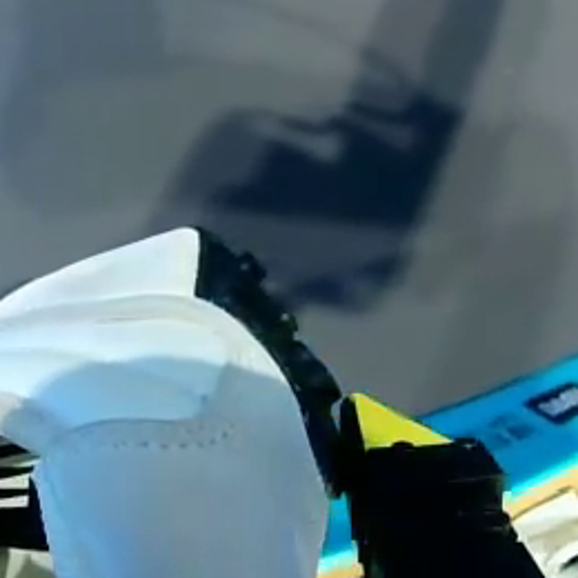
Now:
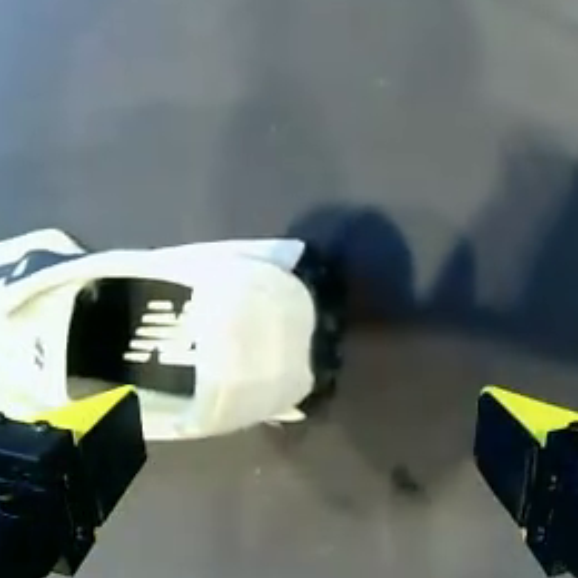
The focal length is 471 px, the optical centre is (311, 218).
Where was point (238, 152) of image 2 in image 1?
[15, 115]
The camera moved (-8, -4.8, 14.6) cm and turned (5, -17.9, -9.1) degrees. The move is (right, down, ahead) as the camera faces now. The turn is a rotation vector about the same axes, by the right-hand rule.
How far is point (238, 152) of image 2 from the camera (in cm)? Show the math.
In image 1: (15, 115)
Lens distortion: too large to triangulate
Depth: about 25.4 cm
